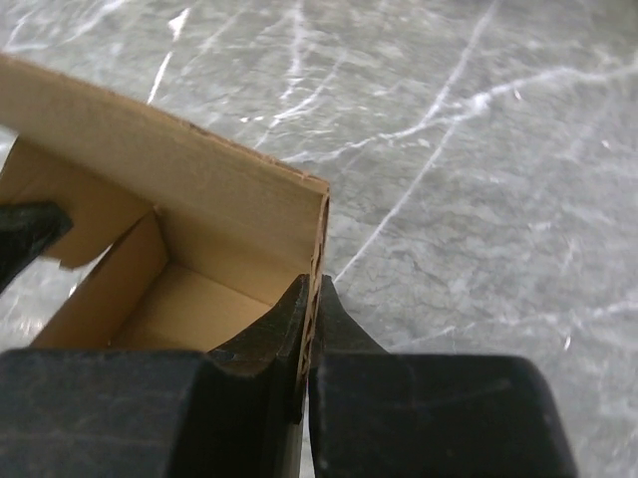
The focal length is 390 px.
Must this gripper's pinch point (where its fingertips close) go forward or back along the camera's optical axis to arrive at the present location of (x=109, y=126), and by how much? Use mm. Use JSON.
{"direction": "back", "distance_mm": 41}

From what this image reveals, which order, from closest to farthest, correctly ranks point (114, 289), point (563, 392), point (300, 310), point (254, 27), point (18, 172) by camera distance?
point (300, 310) → point (18, 172) → point (114, 289) → point (563, 392) → point (254, 27)

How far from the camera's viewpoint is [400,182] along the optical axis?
0.283 m

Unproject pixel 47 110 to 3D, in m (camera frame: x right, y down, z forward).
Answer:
(-0.078, -0.036, 0.109)

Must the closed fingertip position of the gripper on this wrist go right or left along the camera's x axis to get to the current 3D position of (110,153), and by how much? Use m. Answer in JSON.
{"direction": "left", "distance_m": 0.065}

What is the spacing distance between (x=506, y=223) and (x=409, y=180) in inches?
3.06

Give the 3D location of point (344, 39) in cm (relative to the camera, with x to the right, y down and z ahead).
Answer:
(1.4, -14.9, 29.4)

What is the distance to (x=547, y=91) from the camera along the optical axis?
0.978 ft

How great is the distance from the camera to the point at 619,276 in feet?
0.930

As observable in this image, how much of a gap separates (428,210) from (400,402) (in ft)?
0.857

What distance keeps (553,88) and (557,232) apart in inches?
4.43

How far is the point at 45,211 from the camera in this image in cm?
14.5

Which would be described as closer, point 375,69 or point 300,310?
point 300,310

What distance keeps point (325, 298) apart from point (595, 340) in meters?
0.257

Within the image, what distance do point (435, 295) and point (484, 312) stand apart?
0.037 meters

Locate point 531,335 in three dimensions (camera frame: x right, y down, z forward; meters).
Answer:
(0.145, 0.069, 0.274)

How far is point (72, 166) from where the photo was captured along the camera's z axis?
146 millimetres

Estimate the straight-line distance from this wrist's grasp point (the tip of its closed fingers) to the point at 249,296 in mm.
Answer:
112

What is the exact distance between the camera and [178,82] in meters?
0.283

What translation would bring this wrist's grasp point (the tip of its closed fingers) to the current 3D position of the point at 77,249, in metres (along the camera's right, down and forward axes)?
(-0.104, -0.013, 0.021)

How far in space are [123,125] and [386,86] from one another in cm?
22.7

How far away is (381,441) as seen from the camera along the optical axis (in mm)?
29

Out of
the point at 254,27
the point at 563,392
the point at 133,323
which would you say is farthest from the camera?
the point at 254,27

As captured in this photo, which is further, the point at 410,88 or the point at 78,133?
the point at 410,88

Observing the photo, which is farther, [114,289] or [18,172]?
[114,289]

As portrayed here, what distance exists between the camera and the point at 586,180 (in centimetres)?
29.1

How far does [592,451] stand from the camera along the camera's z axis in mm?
267
